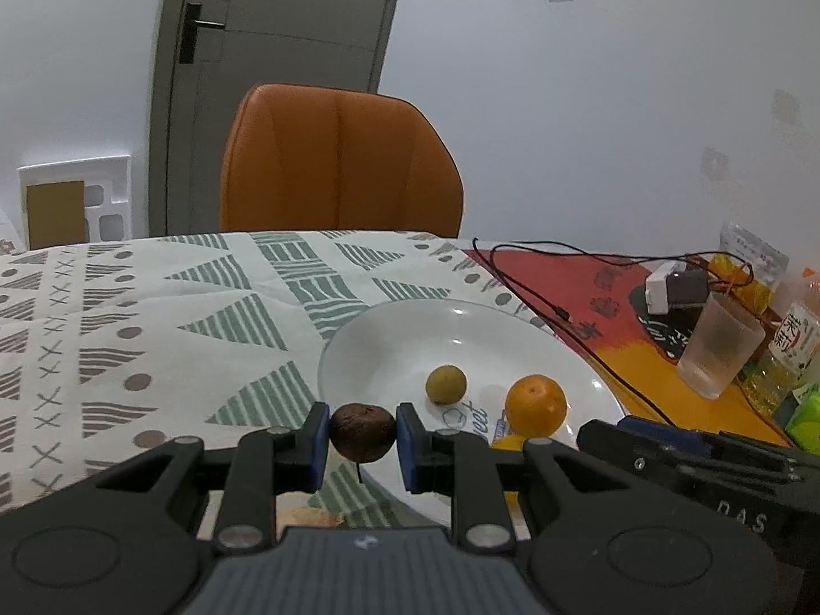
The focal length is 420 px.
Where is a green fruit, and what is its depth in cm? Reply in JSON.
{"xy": [446, 383], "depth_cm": 26.5}
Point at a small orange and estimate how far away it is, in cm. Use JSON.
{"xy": [534, 401], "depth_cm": 24.4}
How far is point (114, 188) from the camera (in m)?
1.310
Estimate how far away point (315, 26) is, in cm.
131.7
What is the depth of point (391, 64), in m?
1.456
